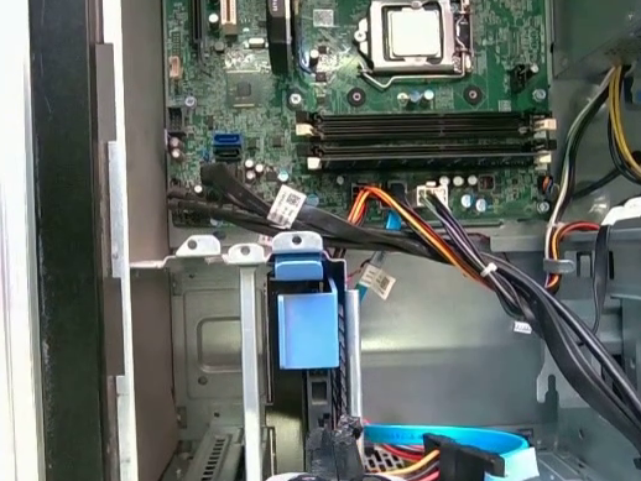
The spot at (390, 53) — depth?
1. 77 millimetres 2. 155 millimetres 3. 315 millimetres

3

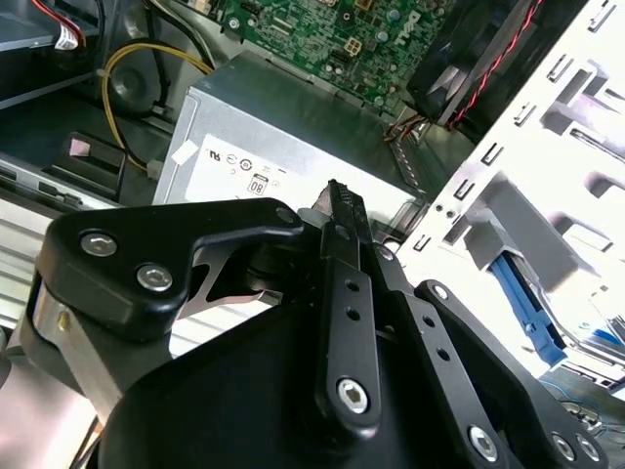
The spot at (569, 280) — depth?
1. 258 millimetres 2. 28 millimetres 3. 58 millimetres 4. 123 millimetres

1

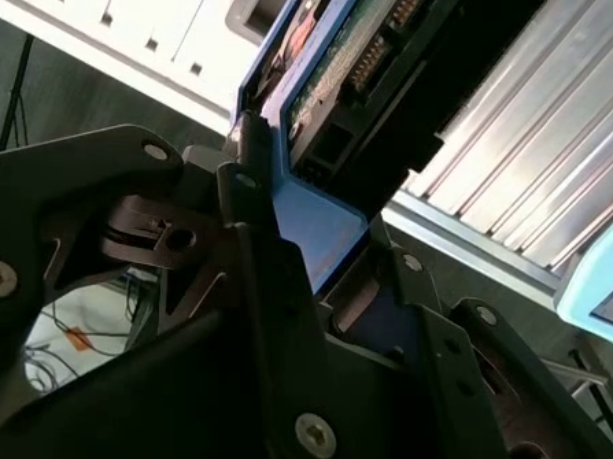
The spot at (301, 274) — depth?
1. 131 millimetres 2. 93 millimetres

2

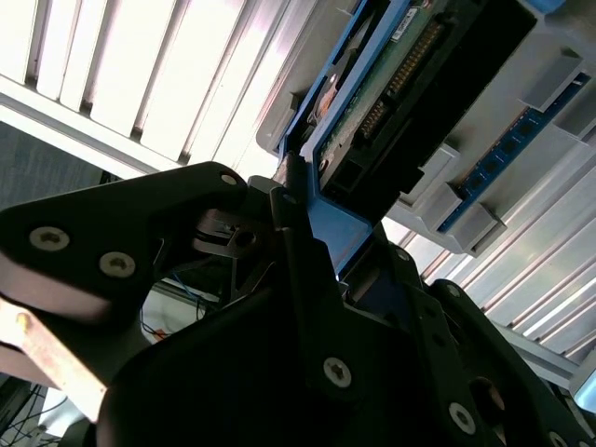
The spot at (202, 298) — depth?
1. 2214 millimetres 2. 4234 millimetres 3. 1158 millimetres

3

